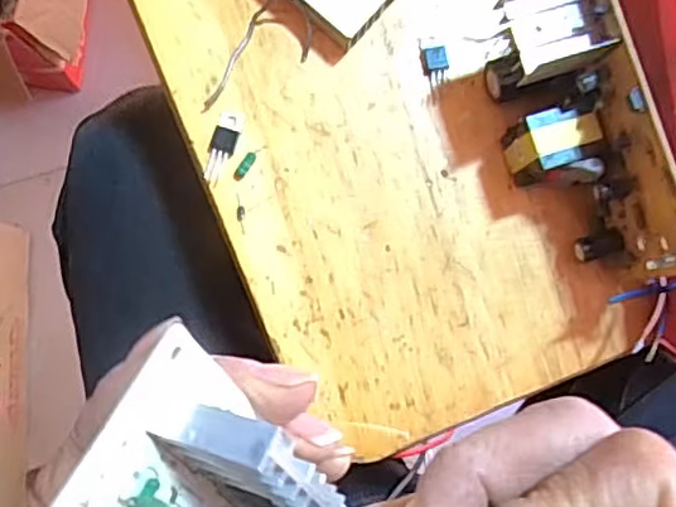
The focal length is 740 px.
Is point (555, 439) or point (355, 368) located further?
point (355, 368)

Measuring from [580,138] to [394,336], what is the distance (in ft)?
0.344

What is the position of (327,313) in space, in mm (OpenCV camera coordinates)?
(-4, 24, 296)

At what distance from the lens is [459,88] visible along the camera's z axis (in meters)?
0.303

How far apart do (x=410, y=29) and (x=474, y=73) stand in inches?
1.28

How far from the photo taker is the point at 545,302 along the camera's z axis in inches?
11.78

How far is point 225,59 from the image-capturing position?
0.993 feet

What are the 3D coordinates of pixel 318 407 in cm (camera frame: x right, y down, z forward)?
(-0.8, 6.2, 29.4)

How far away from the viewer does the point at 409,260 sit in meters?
0.299

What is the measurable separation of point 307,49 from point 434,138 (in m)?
0.064

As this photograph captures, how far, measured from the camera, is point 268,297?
0.296m

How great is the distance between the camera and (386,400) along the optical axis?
0.294 m

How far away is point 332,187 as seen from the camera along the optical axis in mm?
300

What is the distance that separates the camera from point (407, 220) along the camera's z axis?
30.0cm

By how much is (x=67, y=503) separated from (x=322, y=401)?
0.162 meters

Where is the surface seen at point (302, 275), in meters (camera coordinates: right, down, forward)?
(-0.014, 0.009, 0.298)

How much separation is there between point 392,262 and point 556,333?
0.240 ft

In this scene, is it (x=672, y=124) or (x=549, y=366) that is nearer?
(x=672, y=124)

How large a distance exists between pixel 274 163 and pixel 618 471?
189mm

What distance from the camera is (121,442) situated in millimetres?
148

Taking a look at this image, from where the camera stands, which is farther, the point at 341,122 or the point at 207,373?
the point at 341,122

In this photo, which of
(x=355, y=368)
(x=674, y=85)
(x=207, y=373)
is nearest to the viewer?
(x=207, y=373)

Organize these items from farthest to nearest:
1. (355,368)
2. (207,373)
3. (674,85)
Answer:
1. (355,368)
2. (674,85)
3. (207,373)
